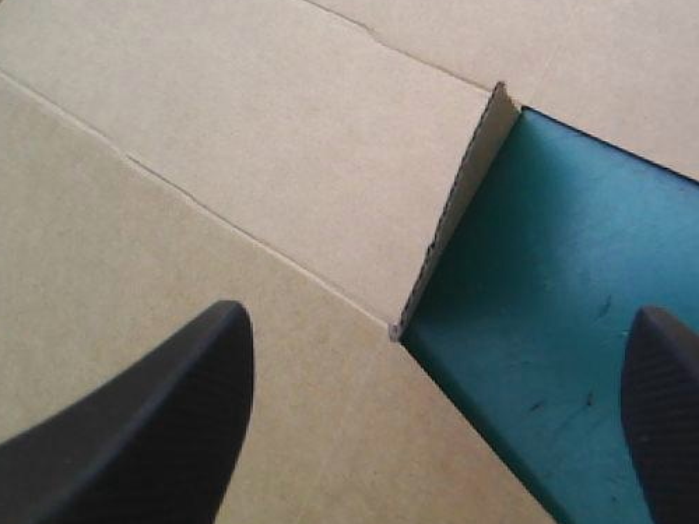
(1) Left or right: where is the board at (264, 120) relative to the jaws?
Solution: left
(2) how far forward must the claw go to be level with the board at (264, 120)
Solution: roughly 199mm
